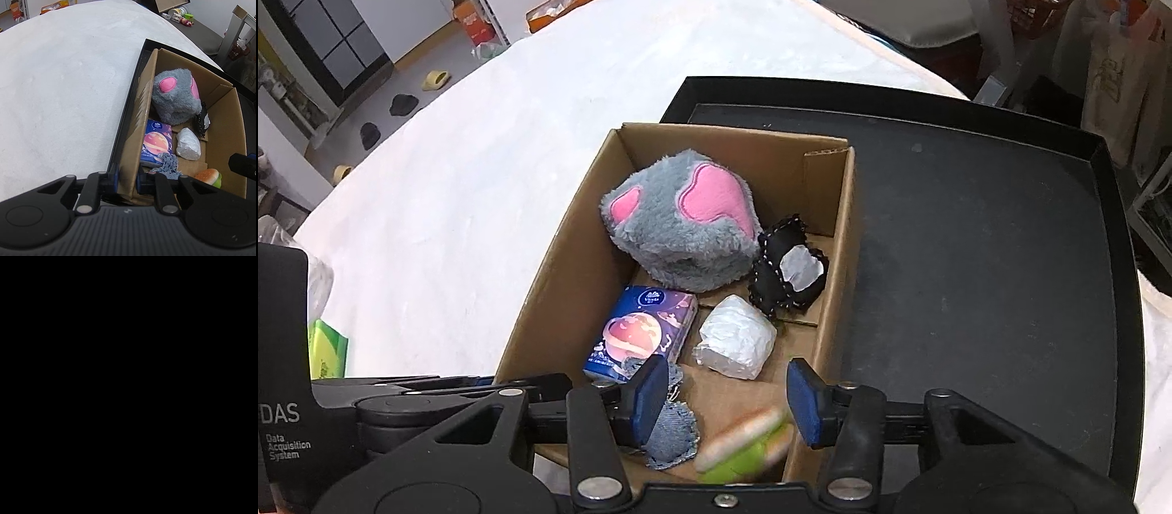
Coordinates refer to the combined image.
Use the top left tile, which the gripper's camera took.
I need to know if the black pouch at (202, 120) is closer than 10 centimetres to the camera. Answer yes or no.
No.
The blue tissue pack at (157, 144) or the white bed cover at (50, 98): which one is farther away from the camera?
white bed cover
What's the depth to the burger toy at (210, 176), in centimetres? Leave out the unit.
17
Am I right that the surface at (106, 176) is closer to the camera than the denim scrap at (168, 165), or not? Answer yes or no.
Yes.
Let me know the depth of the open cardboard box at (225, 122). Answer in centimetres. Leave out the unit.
20
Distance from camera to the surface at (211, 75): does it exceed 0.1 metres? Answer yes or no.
Yes.
